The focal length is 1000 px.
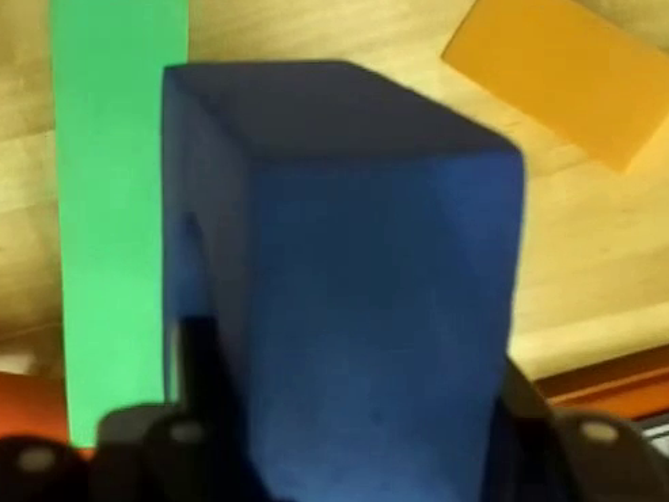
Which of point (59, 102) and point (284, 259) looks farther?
point (59, 102)

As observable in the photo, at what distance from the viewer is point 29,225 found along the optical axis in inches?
14.05

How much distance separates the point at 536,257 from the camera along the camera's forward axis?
1.344ft

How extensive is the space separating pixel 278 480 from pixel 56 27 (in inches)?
6.36

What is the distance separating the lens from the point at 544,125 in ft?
1.15

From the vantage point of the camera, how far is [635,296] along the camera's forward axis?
42.8 cm

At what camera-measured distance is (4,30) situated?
1.063ft

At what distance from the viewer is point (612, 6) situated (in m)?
0.37

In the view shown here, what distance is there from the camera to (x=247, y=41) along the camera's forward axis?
1.133 feet

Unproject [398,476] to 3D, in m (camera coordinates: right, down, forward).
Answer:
(0.009, 0.032, 0.143)

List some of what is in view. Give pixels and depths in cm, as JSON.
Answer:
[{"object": "orange wedge", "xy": [566, 68], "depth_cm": 34.4}, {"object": "long green block", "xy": [117, 183], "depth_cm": 27.9}, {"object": "blue block", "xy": [377, 304], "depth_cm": 13.5}]

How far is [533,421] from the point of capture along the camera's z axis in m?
0.14

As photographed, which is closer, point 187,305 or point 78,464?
point 78,464

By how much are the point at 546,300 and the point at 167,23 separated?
0.22 metres

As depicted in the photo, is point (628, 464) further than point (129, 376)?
No

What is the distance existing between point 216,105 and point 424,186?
43 millimetres

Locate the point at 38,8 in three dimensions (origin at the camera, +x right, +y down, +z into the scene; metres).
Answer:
(-0.099, -0.082, 0.324)

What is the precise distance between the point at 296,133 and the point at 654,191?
0.963 ft
